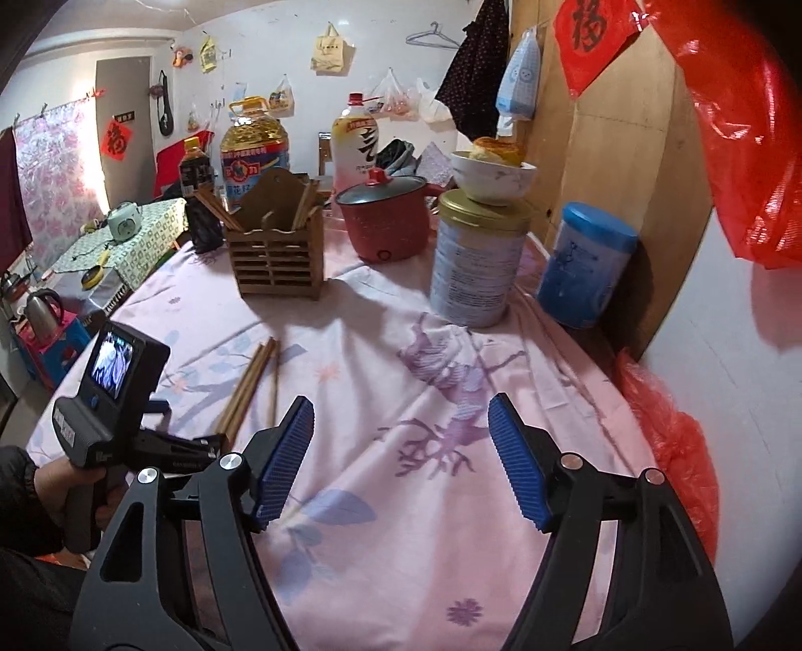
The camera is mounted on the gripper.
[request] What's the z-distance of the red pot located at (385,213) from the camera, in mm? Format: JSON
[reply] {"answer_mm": 484}
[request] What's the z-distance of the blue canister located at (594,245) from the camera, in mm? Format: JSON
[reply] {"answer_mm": 361}
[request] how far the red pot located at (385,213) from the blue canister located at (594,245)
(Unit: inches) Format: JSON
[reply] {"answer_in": 12.9}
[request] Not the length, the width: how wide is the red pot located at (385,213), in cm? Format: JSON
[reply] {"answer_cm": 17.8}
